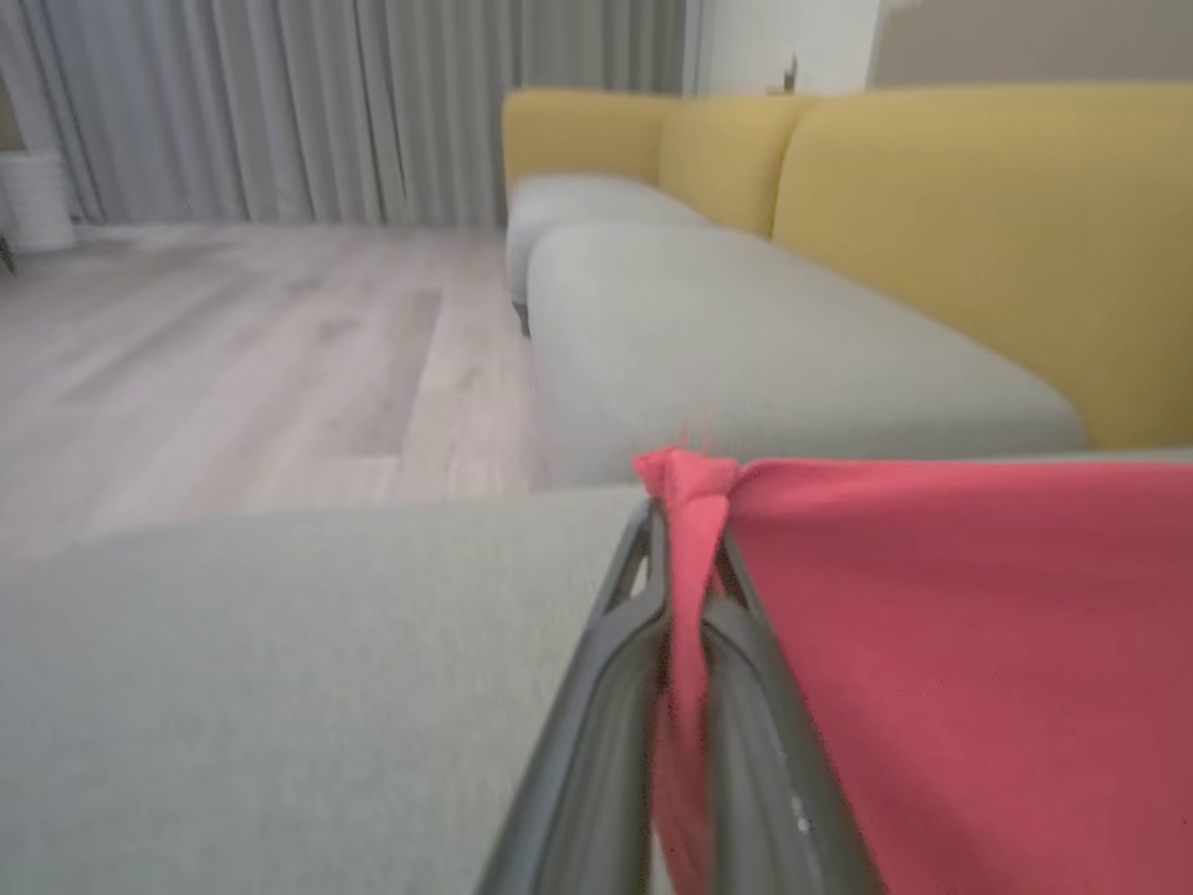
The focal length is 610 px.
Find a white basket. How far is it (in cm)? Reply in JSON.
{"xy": [29, 169], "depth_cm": 203.8}
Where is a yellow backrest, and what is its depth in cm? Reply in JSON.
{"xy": [1167, 234], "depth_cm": 61.3}
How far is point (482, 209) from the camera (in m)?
3.260
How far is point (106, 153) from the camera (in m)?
2.659
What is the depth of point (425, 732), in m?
0.214
